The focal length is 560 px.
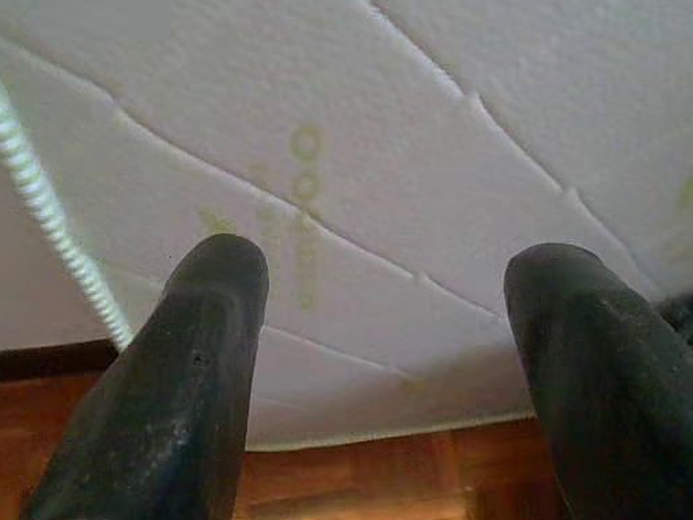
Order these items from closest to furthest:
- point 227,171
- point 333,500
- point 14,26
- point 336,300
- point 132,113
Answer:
point 14,26
point 132,113
point 227,171
point 336,300
point 333,500

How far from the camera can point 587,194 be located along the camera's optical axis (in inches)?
12.65

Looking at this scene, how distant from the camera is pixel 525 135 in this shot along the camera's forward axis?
268 millimetres

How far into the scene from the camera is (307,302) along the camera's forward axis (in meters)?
0.364

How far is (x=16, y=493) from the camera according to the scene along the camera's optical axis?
2.044ft

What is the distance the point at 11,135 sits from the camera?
21.1 cm

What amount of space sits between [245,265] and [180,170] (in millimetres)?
169

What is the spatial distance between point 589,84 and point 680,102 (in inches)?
2.28

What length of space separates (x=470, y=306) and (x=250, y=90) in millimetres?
259

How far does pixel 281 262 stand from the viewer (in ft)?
1.051

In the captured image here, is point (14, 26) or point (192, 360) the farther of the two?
point (14, 26)

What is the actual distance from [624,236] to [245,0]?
0.300 metres

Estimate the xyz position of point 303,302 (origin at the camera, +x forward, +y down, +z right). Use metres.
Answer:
(0.363, 0.027, -0.028)

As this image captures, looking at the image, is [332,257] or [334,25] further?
[332,257]

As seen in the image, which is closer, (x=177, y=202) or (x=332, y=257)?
(x=177, y=202)

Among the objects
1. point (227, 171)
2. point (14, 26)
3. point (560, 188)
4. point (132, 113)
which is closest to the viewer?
point (14, 26)

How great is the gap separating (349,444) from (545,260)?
2.017 ft

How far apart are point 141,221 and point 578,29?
0.701 feet

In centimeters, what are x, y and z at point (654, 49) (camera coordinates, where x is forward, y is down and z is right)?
(23.7, -9.2, 13.4)

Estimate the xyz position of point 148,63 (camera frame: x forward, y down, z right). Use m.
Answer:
(0.199, -0.072, -0.072)

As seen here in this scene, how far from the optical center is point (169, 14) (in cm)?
18.5

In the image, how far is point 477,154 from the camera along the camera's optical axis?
0.274m

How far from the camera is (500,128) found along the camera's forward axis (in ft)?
0.857
